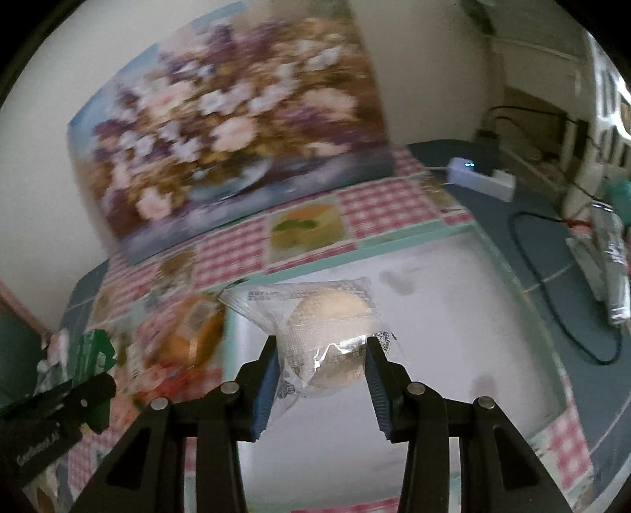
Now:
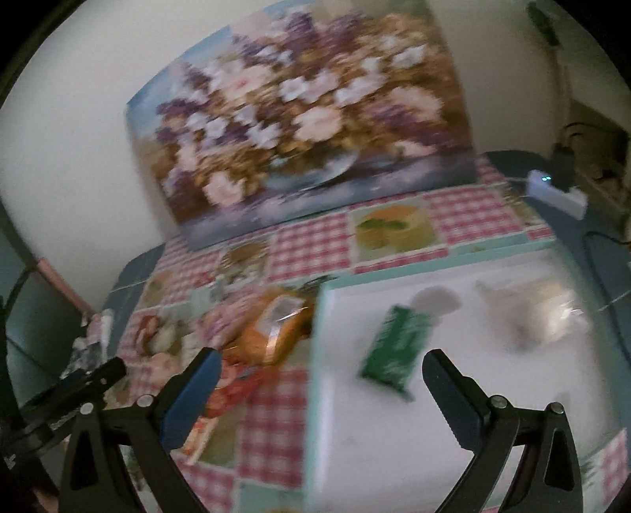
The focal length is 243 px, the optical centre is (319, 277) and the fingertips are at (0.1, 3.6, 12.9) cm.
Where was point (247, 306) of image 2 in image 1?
[174, 313]
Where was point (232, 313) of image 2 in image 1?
[162, 321]
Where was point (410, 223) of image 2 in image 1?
[321, 221]
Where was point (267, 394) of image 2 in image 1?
[196, 392]
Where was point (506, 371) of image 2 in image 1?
[420, 358]
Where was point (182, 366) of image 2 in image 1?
[127, 376]
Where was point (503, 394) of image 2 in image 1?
[420, 381]
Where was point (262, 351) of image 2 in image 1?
[185, 352]
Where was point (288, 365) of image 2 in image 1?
[210, 365]
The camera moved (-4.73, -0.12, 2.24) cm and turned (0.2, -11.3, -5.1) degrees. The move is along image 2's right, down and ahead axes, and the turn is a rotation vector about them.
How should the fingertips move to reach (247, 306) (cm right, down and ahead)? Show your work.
In image 1: (174, 313)
Lens distortion: too large to triangulate
Estimated depth ≈ 27.4 cm
Right of the camera ≈ -8.4 cm
Down from the camera ≈ 3.3 cm
From the fingertips = (right, down, depth) - fingertips = (-8.4, 3.3, 27.4) - (0.1, 3.6, 12.9) = (-8.5, -0.3, 14.5) cm
Between the fingers? no
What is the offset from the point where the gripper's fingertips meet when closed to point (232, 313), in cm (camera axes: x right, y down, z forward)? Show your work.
In image 1: (162, 321)
Lens distortion: too large to triangulate
Estimated depth ≈ 26.9 cm
Right of the camera ≈ -10.1 cm
Down from the camera ≈ 4.2 cm
From the fingertips = (right, down, depth) - fingertips = (-10.1, 4.2, 26.9) - (0.1, 3.6, 12.9) = (-10.2, 0.6, 14.0) cm
Between the fingers? no
